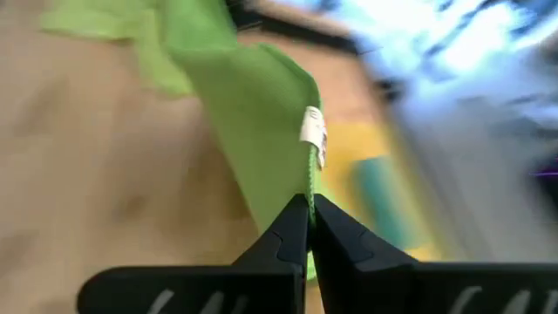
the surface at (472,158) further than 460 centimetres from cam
no

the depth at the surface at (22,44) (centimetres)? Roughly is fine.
41 centimetres

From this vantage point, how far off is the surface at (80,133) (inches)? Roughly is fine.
15 inches

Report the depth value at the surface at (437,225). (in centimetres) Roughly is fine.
51 centimetres

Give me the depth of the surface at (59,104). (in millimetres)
385 millimetres

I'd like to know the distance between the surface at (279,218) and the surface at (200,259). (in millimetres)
294 millimetres

